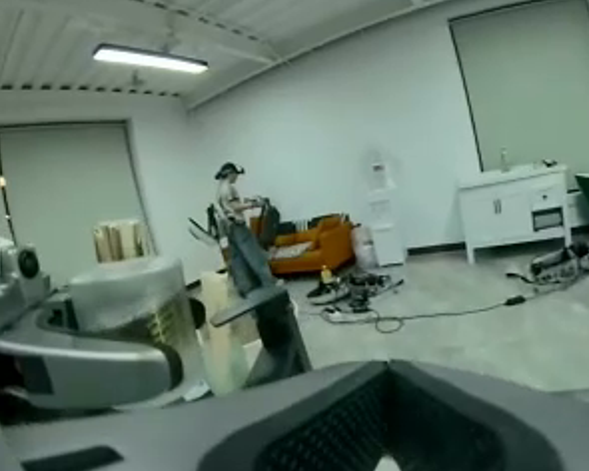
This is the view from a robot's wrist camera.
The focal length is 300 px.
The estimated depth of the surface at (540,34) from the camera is 70.3 inches.
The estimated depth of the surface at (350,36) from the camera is 111.0 inches.
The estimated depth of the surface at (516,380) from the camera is 38.6 inches.
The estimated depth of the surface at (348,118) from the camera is 120.8 inches.
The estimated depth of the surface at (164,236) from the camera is 164.0 inches.
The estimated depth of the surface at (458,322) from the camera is 61.8 inches.
